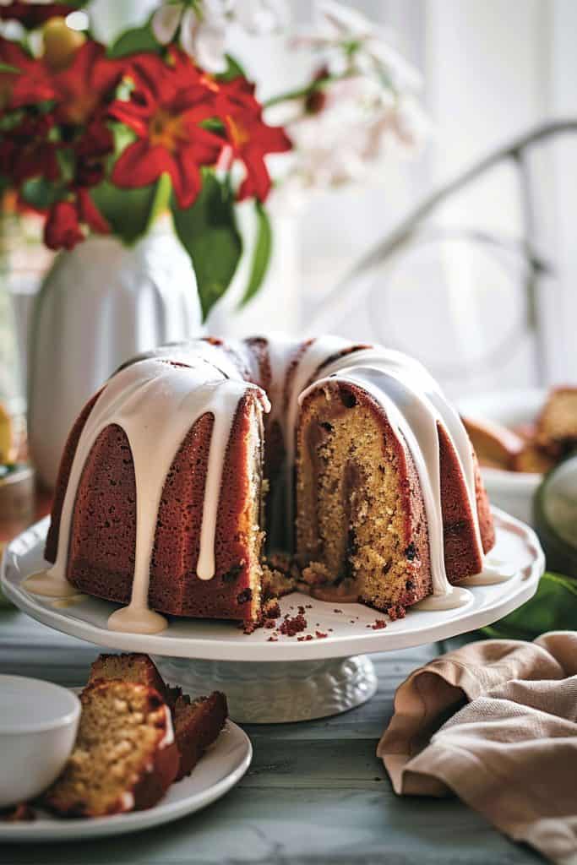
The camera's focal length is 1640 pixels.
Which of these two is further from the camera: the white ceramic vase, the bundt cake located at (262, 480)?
The white ceramic vase.

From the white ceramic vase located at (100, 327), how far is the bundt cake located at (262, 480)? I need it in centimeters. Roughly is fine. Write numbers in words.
Twenty-five centimetres.

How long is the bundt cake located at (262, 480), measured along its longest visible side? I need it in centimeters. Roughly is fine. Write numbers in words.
Twenty-four centimetres.

